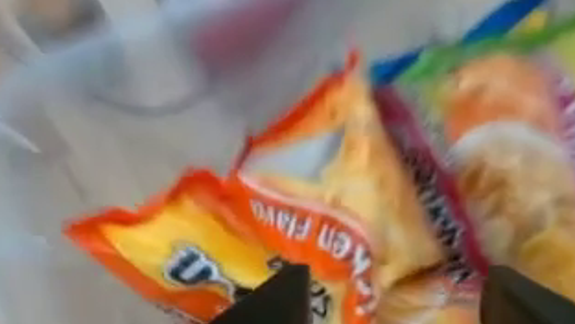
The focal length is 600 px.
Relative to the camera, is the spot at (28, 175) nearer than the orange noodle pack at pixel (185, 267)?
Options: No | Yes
No
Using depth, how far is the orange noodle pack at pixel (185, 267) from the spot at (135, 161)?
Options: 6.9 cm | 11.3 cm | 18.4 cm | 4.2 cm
18.4 cm
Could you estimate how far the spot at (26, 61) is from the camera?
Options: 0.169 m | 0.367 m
0.367 m
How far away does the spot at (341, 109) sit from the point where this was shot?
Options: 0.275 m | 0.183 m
0.183 m
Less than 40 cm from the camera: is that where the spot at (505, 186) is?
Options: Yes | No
Yes
